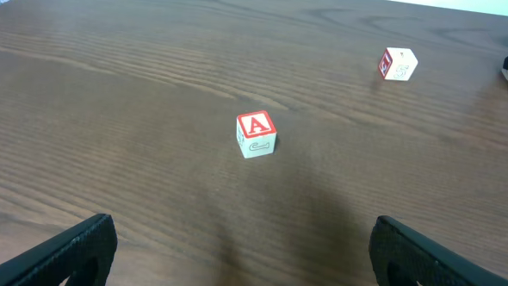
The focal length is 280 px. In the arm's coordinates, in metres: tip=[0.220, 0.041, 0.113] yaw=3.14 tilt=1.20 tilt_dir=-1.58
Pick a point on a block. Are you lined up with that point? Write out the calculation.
Block: at (257, 131)
Spot straight below the gripper: below the picture
Gap right in the picture: about 0.019 m
Gap up in the picture: about 0.132 m
Picture right, in the arm's axes = (cos(yaw), sin(yaw)) = (cos(3.14), sin(3.14)) = (-1.000, 0.002)
Picture up, in the arm's axes = (-sin(yaw), cos(yaw)) = (-0.002, -1.000)
Move = gap right * picture right + gap up * picture up = 0.019 * (-1.000, 0.002) + 0.132 * (-0.002, -1.000) = (-0.019, -0.132) m
Goal = tip + move = (0.220, 0.041) + (-0.019, -0.132) = (0.201, -0.091) m
Distance to move = sqrt((-0.019)^2 + (-0.132)^2) = 0.133 m
Lined up (within 0.02 m)? 0.133 >= 0.02, so no
